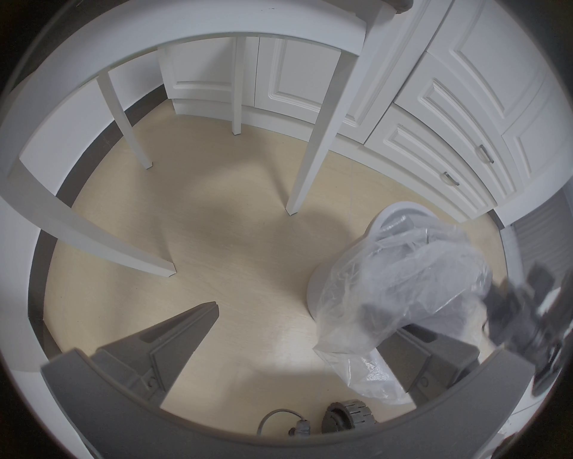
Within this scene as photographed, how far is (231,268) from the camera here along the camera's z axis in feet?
1.077

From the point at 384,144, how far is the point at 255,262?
0.554 metres

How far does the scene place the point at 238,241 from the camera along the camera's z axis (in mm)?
354

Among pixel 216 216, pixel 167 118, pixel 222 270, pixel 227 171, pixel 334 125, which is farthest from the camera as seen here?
pixel 167 118

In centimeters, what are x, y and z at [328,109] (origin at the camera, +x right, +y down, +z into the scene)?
(5.2, -14.7, 15.5)

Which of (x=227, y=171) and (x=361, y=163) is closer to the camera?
(x=227, y=171)

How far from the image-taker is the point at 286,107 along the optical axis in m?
0.421

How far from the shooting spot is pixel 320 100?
0.375m

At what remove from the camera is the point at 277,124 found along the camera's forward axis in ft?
1.620

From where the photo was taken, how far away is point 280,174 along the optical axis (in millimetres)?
451

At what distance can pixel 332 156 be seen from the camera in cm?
53.3

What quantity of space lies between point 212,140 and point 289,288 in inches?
21.15

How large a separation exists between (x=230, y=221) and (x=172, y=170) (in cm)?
27.2

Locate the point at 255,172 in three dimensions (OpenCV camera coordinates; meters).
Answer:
(-0.093, -0.170, 0.437)

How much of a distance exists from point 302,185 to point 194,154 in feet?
1.280

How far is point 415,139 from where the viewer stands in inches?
14.49

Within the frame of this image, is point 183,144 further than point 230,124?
No

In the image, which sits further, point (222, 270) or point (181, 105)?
point (181, 105)

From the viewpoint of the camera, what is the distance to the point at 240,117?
1.425ft

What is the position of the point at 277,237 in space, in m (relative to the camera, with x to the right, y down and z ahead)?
(-0.021, 0.016, 0.375)

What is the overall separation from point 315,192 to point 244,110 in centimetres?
39.5

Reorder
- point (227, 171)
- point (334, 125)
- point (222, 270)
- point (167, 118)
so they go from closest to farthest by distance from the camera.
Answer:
1. point (334, 125)
2. point (222, 270)
3. point (227, 171)
4. point (167, 118)

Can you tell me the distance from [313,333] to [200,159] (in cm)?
57.8
